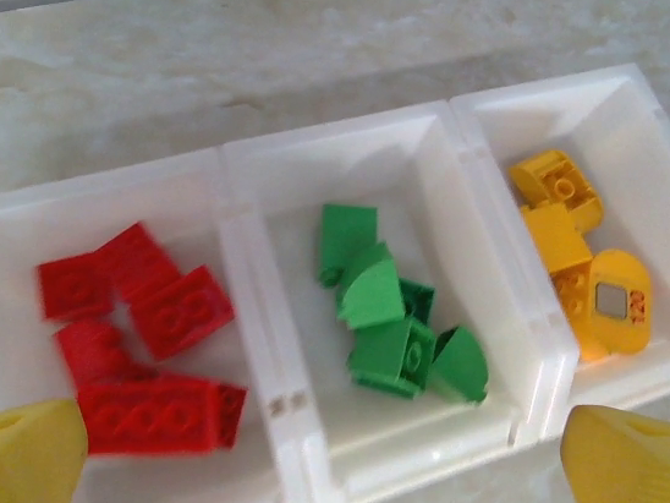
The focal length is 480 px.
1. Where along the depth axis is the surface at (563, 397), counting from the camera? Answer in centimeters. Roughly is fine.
Estimated at 23 cm.
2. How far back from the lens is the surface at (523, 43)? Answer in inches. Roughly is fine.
Approximately 15 in.
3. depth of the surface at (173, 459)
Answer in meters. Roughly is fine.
It's about 0.25 m away.
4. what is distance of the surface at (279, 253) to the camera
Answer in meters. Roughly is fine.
Maybe 0.29 m.
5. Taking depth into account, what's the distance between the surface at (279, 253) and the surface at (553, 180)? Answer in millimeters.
I get 187 mm.
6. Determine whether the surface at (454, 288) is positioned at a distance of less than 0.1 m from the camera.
Nope.
